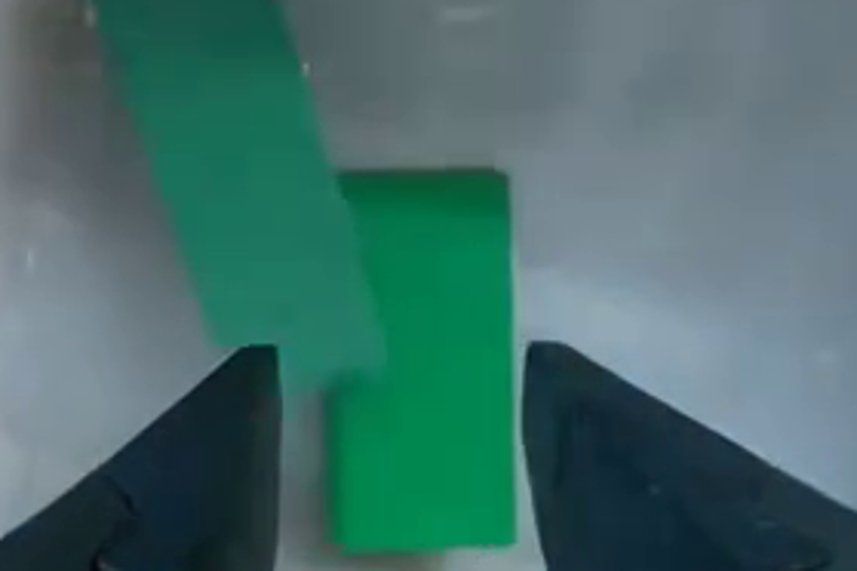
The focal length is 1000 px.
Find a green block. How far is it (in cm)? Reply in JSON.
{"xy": [425, 415], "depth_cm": 16.1}
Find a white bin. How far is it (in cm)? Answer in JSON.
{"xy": [855, 72], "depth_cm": 16.4}
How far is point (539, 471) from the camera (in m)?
0.099
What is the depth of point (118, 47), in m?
0.142
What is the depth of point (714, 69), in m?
0.162
